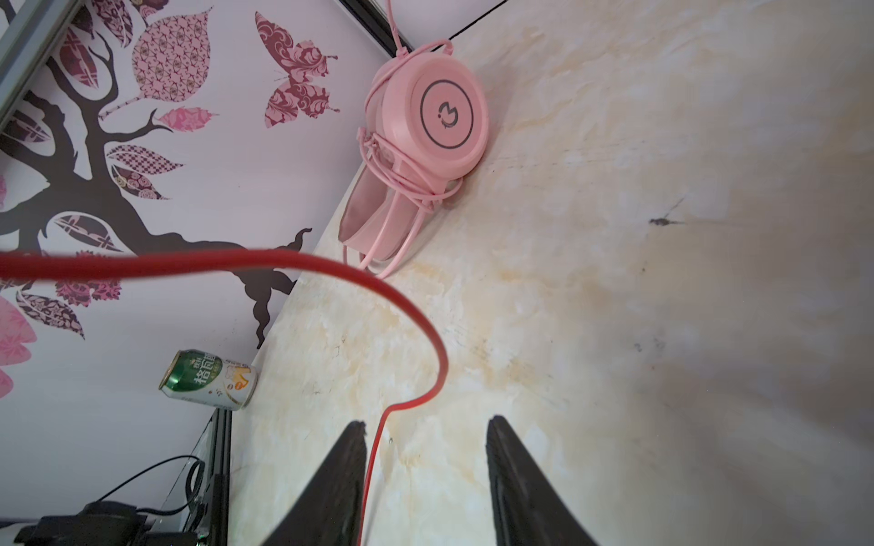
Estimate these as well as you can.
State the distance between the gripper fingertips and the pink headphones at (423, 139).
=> 20.9 centimeters
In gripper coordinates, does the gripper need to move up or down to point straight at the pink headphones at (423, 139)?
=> up
